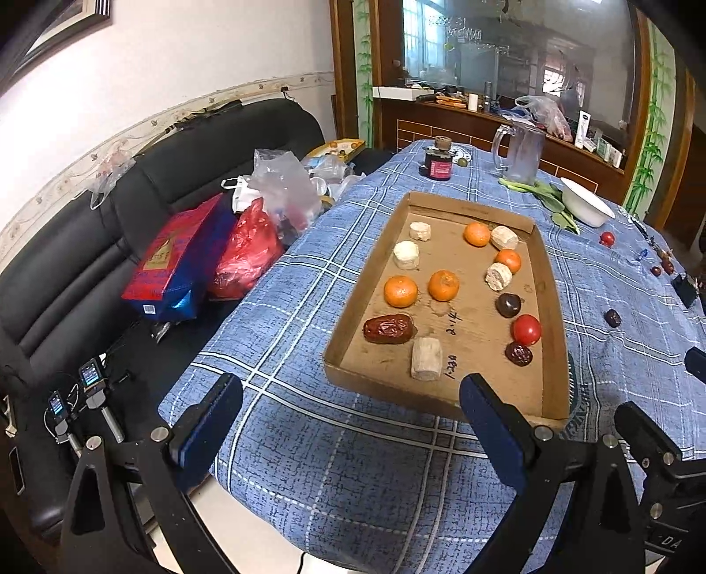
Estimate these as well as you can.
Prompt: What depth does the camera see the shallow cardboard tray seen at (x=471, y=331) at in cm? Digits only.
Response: 24.6

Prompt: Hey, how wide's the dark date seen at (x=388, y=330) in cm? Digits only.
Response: 2.5

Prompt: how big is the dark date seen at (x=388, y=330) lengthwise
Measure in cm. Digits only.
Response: 4.7

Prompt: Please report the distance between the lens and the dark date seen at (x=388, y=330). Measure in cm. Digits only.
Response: 23.0

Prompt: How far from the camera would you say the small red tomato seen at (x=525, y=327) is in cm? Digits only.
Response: 22.0

